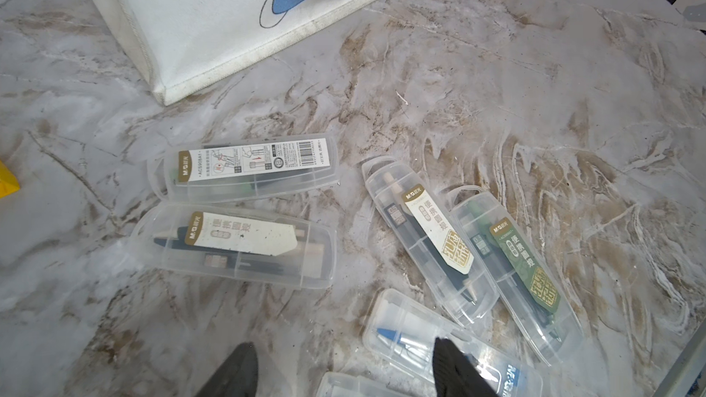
Is the green label at (540, 286) on the left or right of the gripper as seen in the photo?
[1] right
[2] left
Answer: [1] right
Which way is the case at (304, 265), left or right of the gripper jaws?
[1] left
[2] right
Answer: [1] left
Robot self-check: advance 68 mm in gripper direction; still short of the case at (304, 265)?
[1] Yes
[2] No
Answer: [1] Yes
Is the green label at (540, 286) beyond where the jaws end up after a 200 mm advance along their pointing direction?
[1] Yes
[2] No
Answer: [2] No
